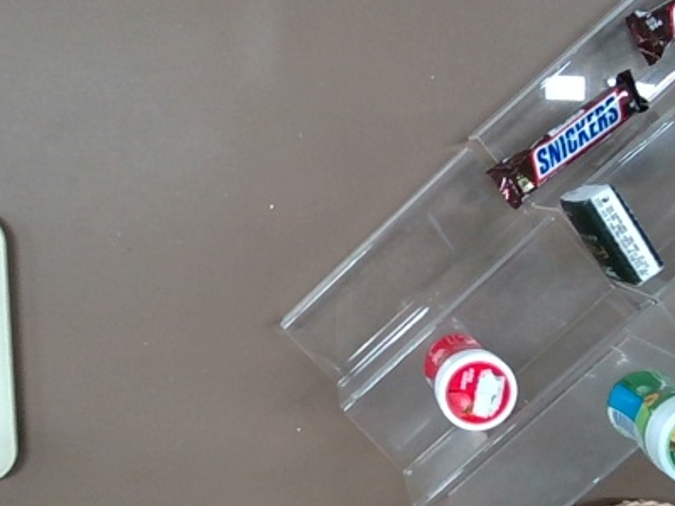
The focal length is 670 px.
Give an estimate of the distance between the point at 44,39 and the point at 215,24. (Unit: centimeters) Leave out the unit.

14.9

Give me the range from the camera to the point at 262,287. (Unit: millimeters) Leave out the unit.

607

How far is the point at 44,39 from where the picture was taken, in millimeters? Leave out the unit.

594

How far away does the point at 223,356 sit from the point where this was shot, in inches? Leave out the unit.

24.1

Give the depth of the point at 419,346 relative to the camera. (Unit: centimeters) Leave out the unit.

58.5

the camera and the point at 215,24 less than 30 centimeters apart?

Nope.

